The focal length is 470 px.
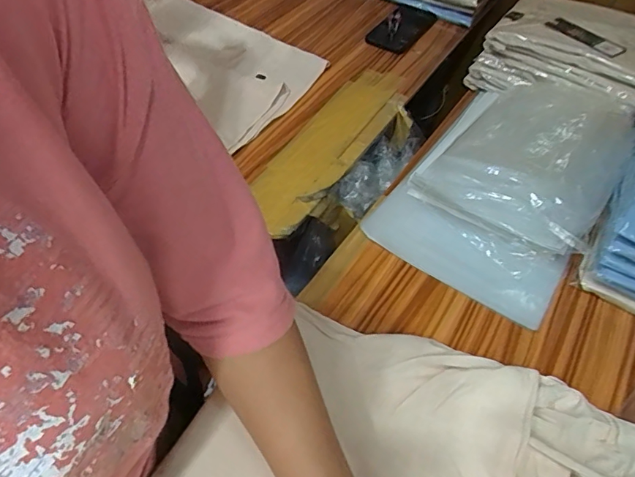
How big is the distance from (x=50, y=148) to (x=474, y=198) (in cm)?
46.4

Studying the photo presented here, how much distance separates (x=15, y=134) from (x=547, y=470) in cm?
43.9

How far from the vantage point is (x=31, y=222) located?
0.561ft

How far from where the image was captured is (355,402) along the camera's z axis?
17.54 inches

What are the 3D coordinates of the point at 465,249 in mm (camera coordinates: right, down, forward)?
(181, 13, 562)

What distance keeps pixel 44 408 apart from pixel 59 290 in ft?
0.146

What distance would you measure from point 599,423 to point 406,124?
503 mm

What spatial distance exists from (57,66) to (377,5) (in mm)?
965

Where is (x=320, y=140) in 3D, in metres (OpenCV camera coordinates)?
(0.005, -0.150, 0.704)

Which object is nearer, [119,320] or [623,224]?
[119,320]

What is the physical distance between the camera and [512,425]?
412mm

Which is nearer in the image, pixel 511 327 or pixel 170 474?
pixel 170 474

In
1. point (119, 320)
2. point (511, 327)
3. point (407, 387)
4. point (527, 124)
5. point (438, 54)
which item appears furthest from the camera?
point (438, 54)

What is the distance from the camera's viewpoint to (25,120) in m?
0.163

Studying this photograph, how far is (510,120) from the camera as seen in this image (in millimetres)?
680

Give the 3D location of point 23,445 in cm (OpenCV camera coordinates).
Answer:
(-11.0, 7.7, 18.0)

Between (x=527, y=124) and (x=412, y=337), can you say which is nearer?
(x=412, y=337)

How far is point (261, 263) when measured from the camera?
32.0 centimetres

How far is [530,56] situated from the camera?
0.708 meters

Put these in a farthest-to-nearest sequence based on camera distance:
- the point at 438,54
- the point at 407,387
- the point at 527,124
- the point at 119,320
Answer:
1. the point at 438,54
2. the point at 527,124
3. the point at 407,387
4. the point at 119,320

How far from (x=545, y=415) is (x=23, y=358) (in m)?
0.421

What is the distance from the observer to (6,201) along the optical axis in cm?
16.3

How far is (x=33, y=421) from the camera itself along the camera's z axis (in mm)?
180
